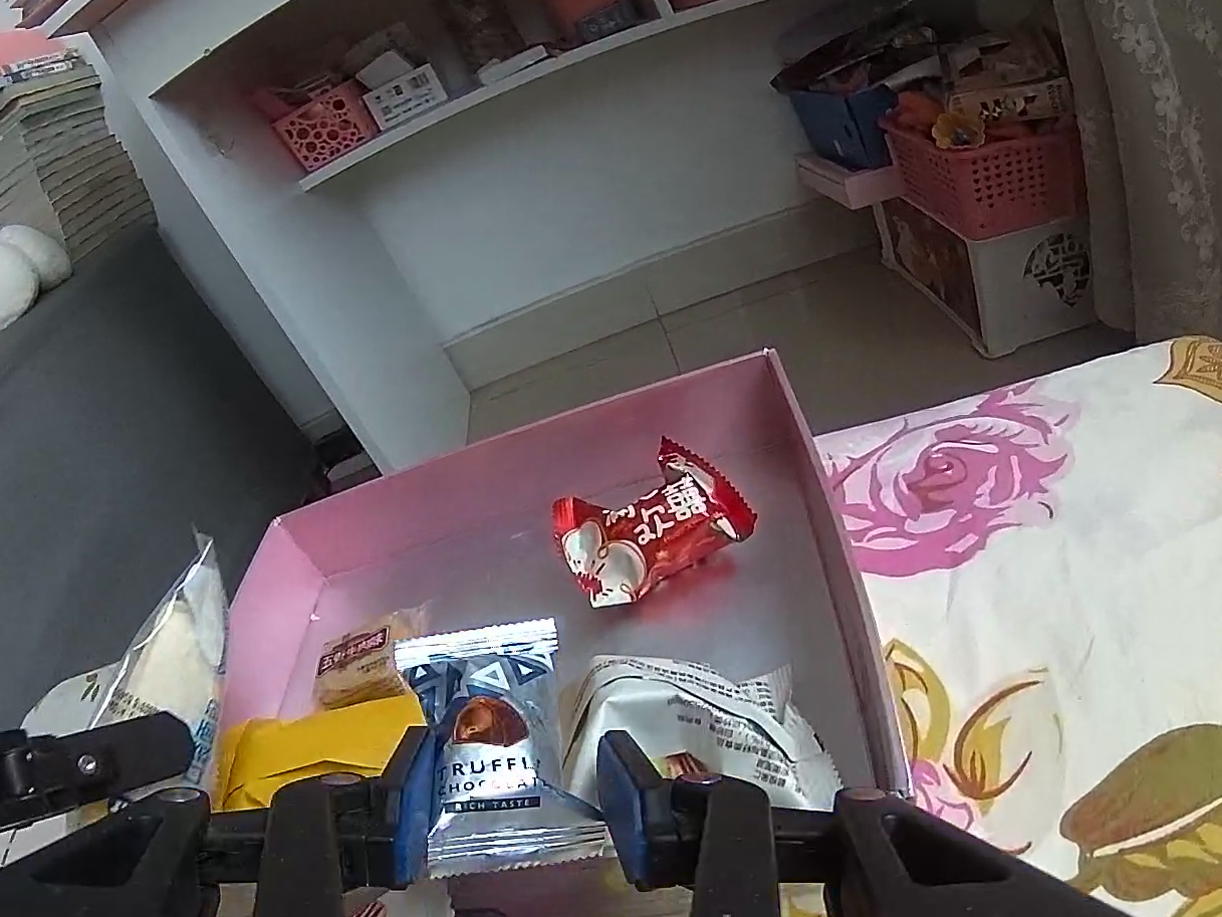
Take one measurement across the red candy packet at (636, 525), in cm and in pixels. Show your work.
Physical span ~ 6.5 cm
Endpoints: (568, 564), (724, 477)
Span in pixels = sqrt((724 - 568)**2 + (564 - 477)**2) = 179 px
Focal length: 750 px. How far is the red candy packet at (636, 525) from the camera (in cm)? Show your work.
Distance = focal length * physical span / span in pixels = 750 * 6.5 / 179 = 27.2 cm
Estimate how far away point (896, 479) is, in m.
0.259
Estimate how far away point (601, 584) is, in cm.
26.5
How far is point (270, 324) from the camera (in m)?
1.055
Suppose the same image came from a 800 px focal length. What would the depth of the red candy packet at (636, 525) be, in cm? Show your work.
Distance = focal length * physical span / span in pixels = 800 * 6.5 / 179 = 29.1 cm
